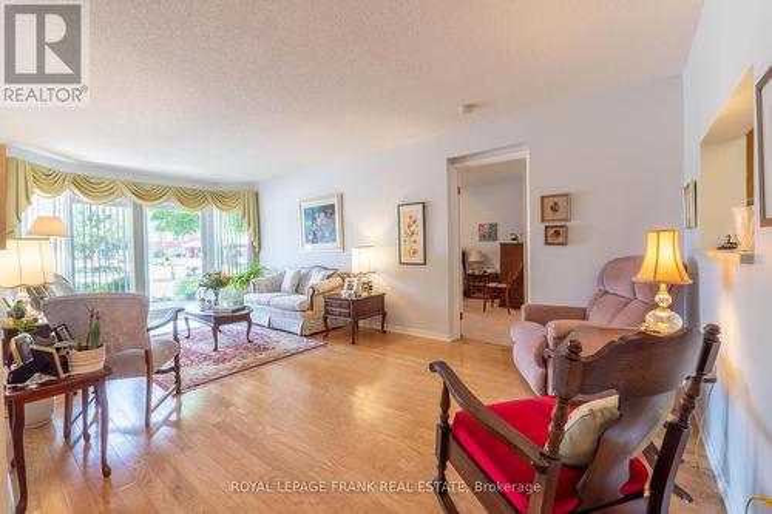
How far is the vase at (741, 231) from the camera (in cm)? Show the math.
Opposite edges: (742, 205), (747, 251)
Physical span ~ 20.7 cm
Span in pixels = sqrt((747 - 742)**2 + (251 - 205)**2) = 46 px
Focal length ~ 340 px
Distance from the camera = focal length * physical span / span in pixels = 340 * 20.7 / 46 = 153.0 cm
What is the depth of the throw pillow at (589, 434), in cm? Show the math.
Opposite edges: (614, 394), (568, 465)
Physical span ~ 23.5 cm
Span in pixels = sqrt((614 - 568)**2 + (465 - 394)**2) = 85 px
Distance from the camera = focal length * physical span / span in pixels = 340 * 23.5 / 85 = 94.0 cm
